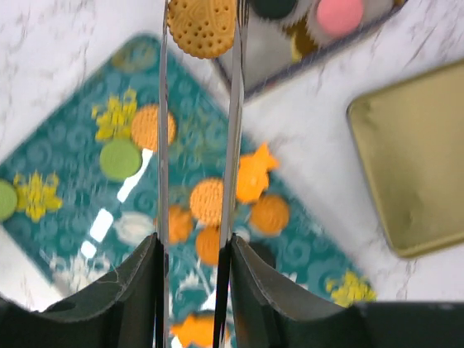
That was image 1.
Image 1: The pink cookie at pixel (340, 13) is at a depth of 31.0 centimeters.
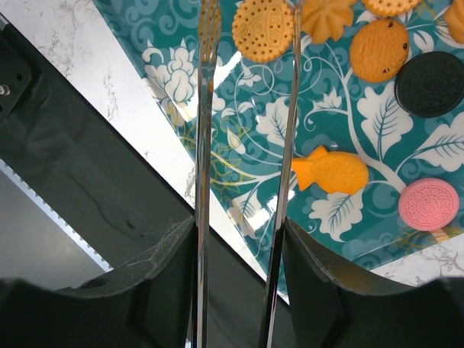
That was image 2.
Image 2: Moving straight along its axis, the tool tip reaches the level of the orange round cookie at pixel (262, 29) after 15.0 centimeters.
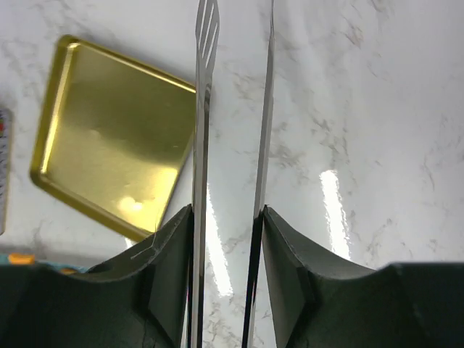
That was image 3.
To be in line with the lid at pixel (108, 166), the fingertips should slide 13.2 centimeters left.
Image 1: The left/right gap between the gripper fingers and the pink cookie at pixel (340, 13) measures 14.2 centimeters right.
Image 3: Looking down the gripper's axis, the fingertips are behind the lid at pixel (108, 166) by 12.9 centimeters.
